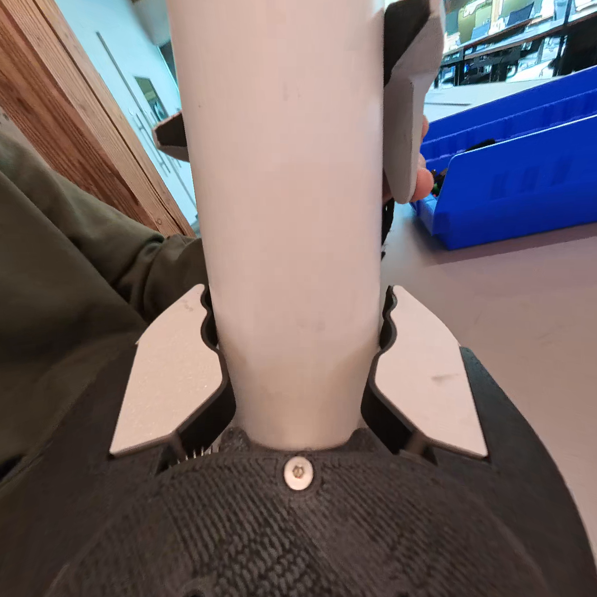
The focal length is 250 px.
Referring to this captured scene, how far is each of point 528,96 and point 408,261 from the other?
0.971 ft

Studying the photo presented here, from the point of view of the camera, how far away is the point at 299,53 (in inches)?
2.57

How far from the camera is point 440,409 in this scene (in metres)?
0.066

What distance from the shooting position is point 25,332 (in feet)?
0.748

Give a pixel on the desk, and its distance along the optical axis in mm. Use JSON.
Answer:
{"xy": [485, 306], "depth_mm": 213}

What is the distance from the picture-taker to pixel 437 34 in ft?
0.236

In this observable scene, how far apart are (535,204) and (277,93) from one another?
294 millimetres

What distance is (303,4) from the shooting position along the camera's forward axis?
0.207 feet

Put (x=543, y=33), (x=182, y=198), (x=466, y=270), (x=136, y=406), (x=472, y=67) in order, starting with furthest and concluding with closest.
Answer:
(x=182, y=198), (x=472, y=67), (x=543, y=33), (x=466, y=270), (x=136, y=406)

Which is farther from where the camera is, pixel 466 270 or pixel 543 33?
pixel 543 33

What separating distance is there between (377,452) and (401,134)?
116mm

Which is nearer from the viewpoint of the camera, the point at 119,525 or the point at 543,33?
the point at 119,525

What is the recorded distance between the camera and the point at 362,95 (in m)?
0.074

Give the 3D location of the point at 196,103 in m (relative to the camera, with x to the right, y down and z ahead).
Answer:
(-0.031, -0.059, 0.075)

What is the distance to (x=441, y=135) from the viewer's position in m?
0.381

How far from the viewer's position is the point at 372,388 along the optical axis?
0.235ft

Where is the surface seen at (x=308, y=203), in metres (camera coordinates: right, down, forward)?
(0.003, -0.029, 0.076)

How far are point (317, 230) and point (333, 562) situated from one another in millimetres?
74
